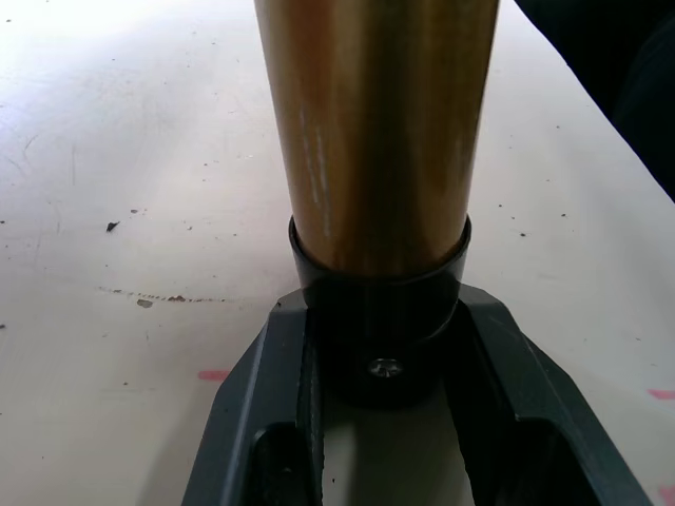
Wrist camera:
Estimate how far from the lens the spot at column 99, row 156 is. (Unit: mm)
Maybe 159 mm.
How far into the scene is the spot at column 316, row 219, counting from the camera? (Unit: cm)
Roughly 6.1 cm.
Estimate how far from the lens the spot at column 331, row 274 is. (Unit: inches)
2.6 in.
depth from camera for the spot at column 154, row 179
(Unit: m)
Roughly 0.147 m.
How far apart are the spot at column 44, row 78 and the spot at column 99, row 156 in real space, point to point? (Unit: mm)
It's about 89 mm.
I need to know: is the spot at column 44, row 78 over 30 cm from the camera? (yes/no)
No.
